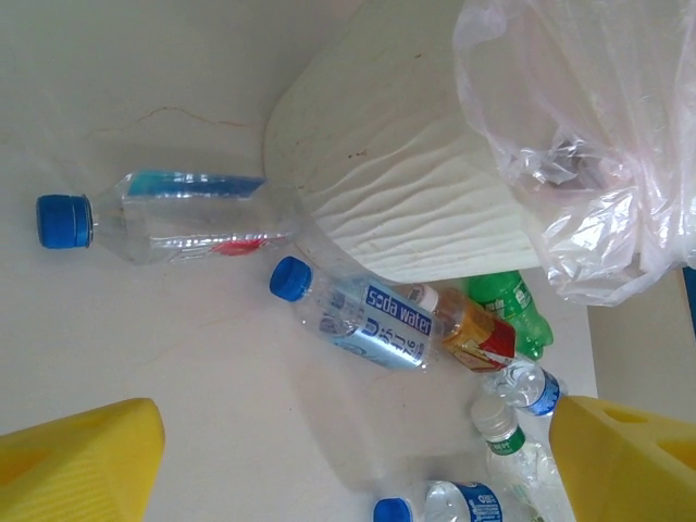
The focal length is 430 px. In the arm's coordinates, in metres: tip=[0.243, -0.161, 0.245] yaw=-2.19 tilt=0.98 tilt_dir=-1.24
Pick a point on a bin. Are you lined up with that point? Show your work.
Bin: at (402, 185)
Spot straight below the gripper: (113, 402)
Gap right in the picture ≈ 0.108 m
Gap up in the picture ≈ 0.122 m
Picture right, in the arm's axes = (cos(yaw), sin(yaw)) = (cos(-2.19), sin(-2.19)) = (-0.580, -0.814)
Picture up, in the arm's axes = (-sin(yaw), cos(yaw)) = (0.814, -0.580)
Move = gap right × picture right + gap up × picture up = 0.108 × (-0.580, -0.814) + 0.122 × (0.814, -0.580) = (0.037, -0.159) m
New position = tip + move = (0.243, -0.161) + (0.037, -0.159) = (0.280, -0.320) m
Length of the move = √(0.037² + (-0.159)²) = 0.163 m
Lined up (within 0.02 m)? 0.163 ≥ 0.02, so no
